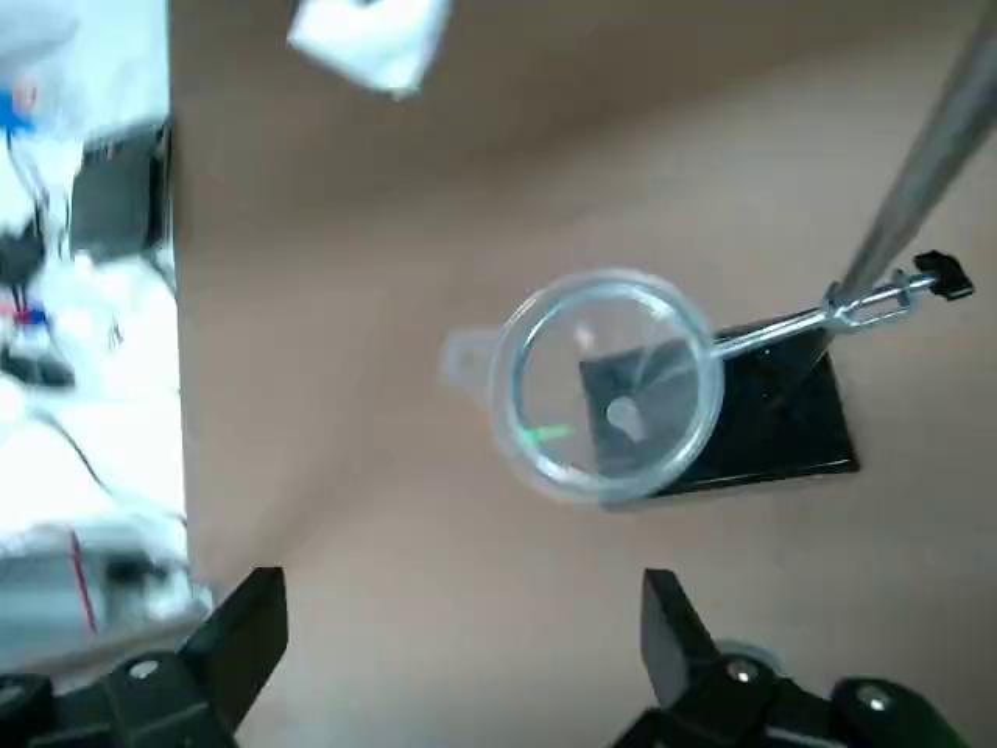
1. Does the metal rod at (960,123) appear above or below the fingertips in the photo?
above
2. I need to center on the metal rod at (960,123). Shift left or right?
right
